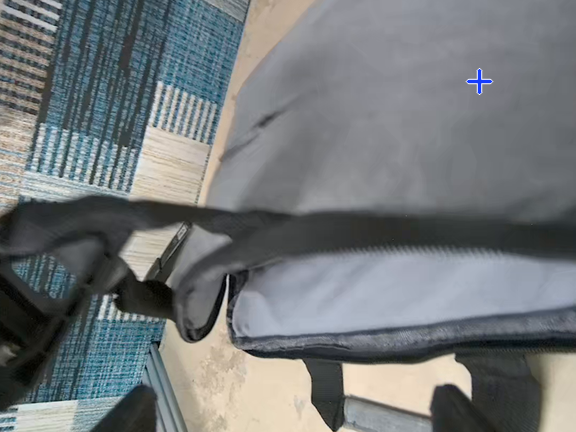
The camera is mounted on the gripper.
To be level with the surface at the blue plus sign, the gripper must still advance 12.5 cm.
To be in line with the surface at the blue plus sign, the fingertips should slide 9.2 cm right.
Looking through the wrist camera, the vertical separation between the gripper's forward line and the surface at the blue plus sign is 5.9 cm up.
